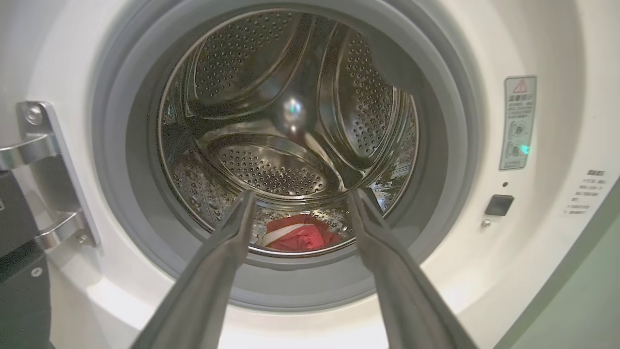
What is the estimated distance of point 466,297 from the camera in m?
0.267

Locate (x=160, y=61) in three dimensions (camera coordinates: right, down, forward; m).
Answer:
(-0.105, -0.076, 0.168)

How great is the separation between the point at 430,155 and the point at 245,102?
449 millimetres

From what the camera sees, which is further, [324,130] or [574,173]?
[324,130]

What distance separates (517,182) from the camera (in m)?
0.217

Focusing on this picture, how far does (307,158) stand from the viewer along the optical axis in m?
0.628

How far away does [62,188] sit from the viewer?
0.202 metres

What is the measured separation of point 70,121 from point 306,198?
1.752ft

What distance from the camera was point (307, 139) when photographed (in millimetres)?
607

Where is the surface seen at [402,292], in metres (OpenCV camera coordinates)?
(0.026, 0.034, 0.064)

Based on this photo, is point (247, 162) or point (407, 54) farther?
point (247, 162)

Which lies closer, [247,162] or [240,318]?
[240,318]

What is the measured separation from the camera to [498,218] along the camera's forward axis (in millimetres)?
235

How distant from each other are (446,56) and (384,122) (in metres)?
0.416

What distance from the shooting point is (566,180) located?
0.195m

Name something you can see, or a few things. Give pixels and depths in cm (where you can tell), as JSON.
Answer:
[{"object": "hinge", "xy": [43, 169], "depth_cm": 18.7}, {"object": "door", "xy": [17, 252]}, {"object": "steel drum", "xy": [285, 121], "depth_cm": 59.6}, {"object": "white band", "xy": [283, 232]}]

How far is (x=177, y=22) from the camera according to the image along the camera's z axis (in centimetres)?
15.3

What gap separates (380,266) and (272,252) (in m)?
0.311
